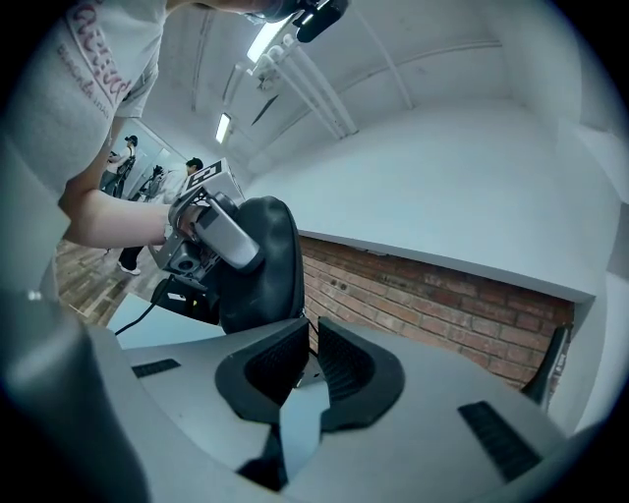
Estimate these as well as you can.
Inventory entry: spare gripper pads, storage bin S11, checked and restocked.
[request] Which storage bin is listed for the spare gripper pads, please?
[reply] Storage bin S11
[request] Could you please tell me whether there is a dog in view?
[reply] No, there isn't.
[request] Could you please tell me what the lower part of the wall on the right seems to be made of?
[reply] Reddish-brown brick
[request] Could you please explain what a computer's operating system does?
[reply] It manages the computer's hardware and lets other programs run on it.
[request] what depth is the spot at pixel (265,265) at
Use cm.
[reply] Approximately 10.9 cm
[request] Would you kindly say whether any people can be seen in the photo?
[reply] Yes, there are people in the photo.
